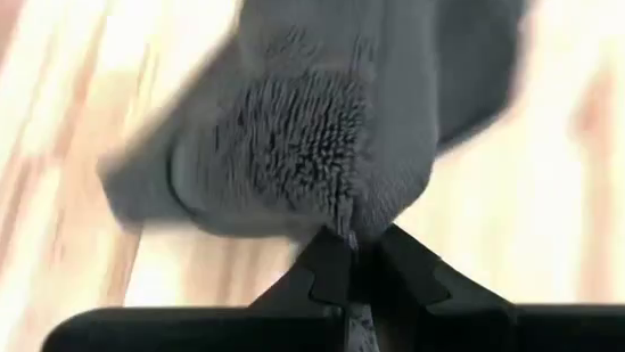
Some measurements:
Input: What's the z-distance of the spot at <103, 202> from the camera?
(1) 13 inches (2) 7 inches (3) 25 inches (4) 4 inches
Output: (1)
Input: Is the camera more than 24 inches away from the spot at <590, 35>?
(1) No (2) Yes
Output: (1)
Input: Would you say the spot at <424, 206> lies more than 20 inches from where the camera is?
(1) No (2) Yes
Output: (1)
